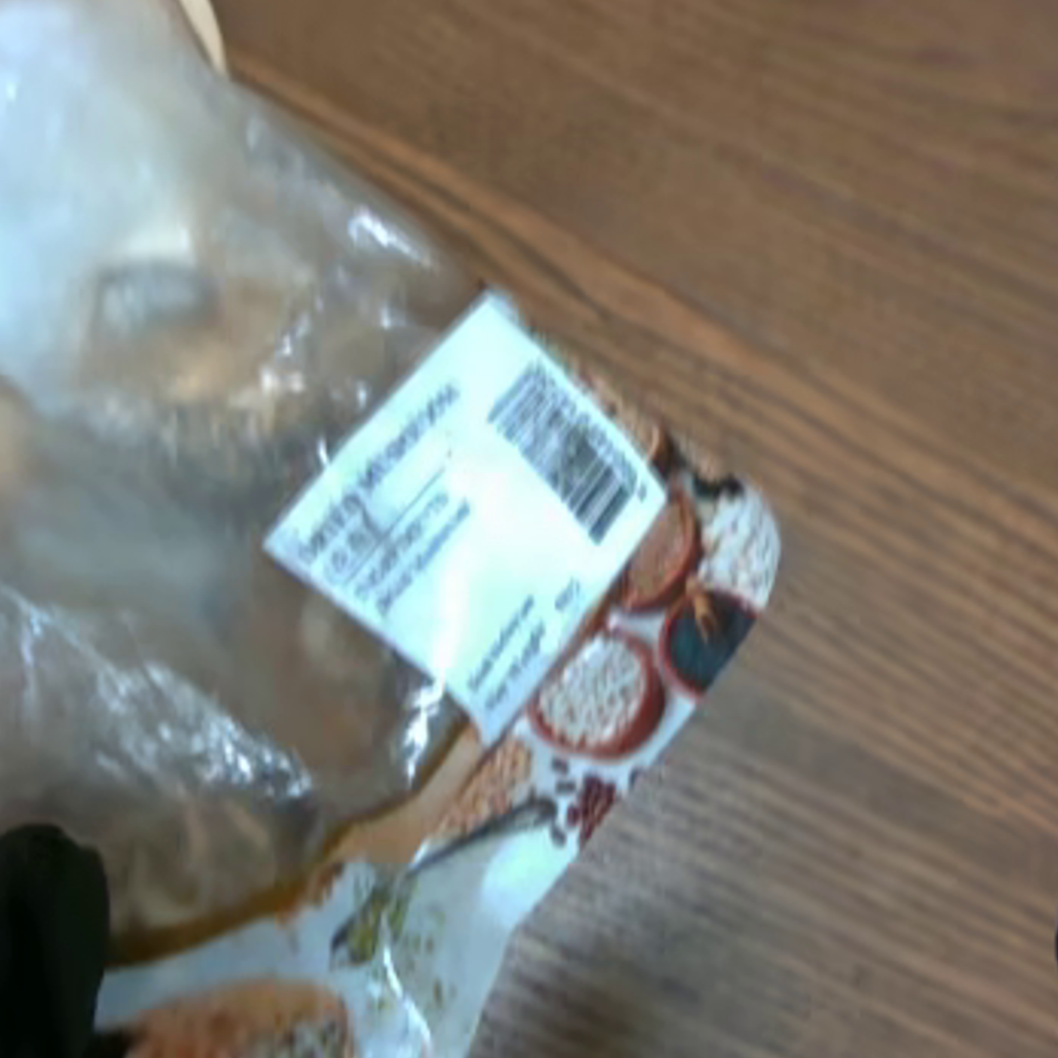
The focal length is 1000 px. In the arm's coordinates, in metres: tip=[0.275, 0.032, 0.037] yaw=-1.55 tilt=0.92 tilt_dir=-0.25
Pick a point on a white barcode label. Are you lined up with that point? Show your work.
White barcode label: at (480, 489)
Spot straight below the gripper: (482, 904)
Offset right in the image ~ -0.006 m
Offset up in the image ~ 0.050 m
Image right, in the arm's axes = (cos(yaw), sin(yaw)) = (cos(-1.55), sin(-1.55)) = (0.021, -1.000)
Image up, in the arm's axes = (-sin(yaw), cos(yaw)) = (1.000, 0.021)
Move = offset right * image right + offset up * image up = -0.006 * (0.021, -1.000) + 0.050 * (1.000, 0.021) = (0.050, 0.007) m
New position = tip + move = (0.275, 0.032) + (0.050, 0.007) = (0.325, 0.039) m
Length of the move = sqrt(0.050**2 + 0.007**2) = 0.050 m
Lined up (within 0.02 m)? 0.050 >= 0.02, so no
